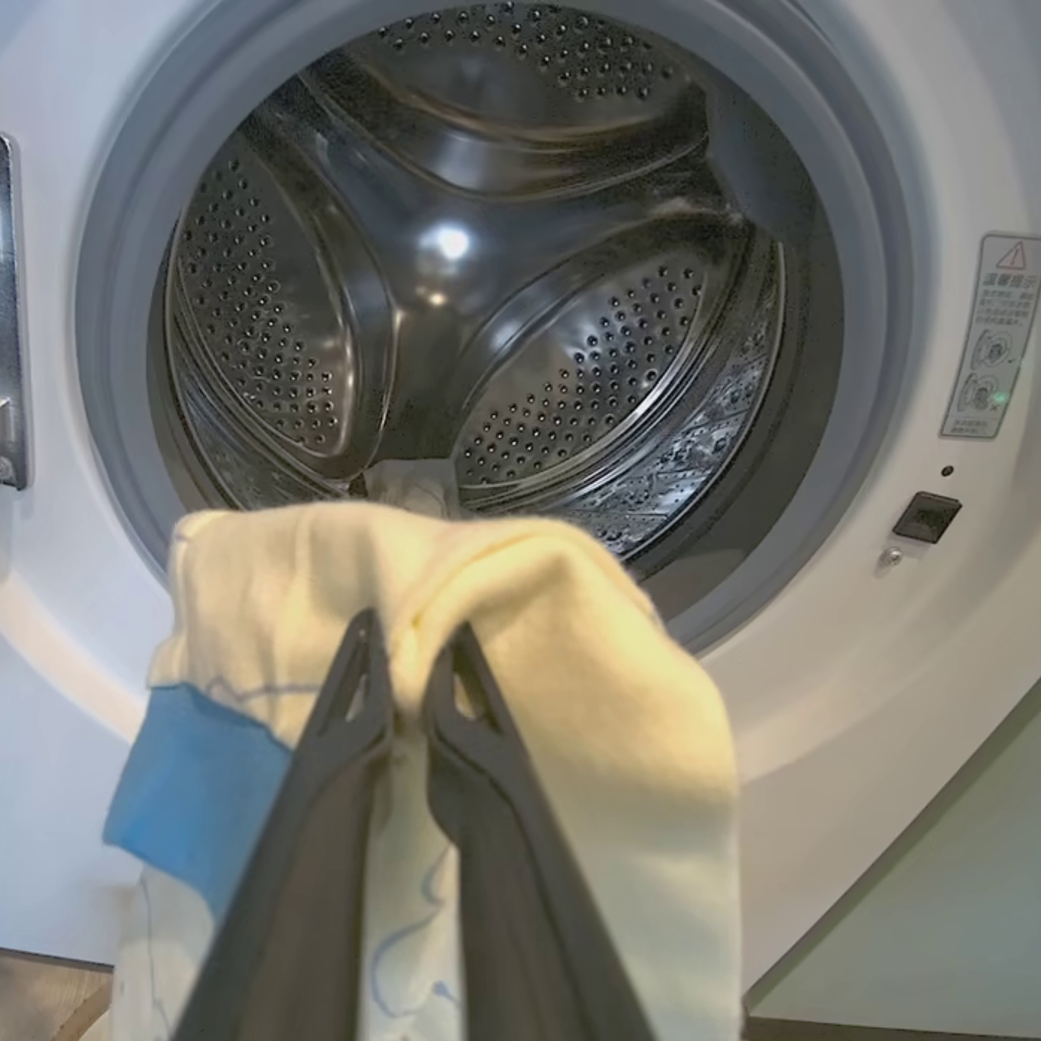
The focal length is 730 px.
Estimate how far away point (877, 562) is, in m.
0.342
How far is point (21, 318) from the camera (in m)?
0.292
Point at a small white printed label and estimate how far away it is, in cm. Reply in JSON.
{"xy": [1008, 281], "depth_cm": 27.4}
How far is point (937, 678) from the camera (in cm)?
35.4
